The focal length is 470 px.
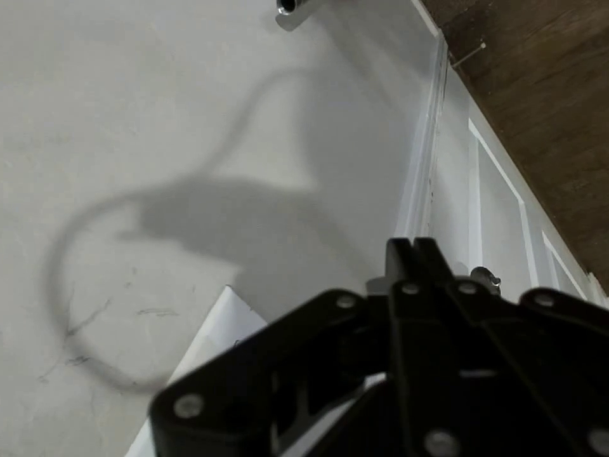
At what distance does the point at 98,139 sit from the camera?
291mm

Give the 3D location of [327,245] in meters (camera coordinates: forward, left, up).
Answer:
(0.419, -0.021, -0.016)

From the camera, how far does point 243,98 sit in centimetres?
42.6

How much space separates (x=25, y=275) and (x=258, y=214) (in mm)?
174

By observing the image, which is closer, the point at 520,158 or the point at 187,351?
the point at 187,351

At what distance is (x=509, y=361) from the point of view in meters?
0.089

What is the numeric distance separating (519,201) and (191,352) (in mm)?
1161

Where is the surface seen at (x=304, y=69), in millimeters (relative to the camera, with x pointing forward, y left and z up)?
(546, -1, 186)

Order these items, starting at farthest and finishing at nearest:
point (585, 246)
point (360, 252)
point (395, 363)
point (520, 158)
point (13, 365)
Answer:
point (585, 246), point (520, 158), point (360, 252), point (13, 365), point (395, 363)

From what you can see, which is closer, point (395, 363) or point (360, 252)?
point (395, 363)

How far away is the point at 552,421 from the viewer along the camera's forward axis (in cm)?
7.3

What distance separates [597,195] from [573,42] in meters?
0.494

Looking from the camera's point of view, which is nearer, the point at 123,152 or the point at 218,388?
the point at 218,388

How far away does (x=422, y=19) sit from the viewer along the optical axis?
1.199 meters

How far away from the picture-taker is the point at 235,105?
16.19 inches

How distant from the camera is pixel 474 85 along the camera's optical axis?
134.1 cm

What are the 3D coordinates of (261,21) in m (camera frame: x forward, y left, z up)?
(0.515, 0.046, 0.227)

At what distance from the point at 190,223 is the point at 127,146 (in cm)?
6.3

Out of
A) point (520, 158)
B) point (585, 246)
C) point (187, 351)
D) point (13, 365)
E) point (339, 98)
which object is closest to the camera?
point (13, 365)

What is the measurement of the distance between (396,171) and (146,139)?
1.246 ft

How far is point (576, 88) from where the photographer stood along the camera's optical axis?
1267 mm

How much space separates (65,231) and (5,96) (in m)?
0.081

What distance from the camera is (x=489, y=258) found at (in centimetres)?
79.4
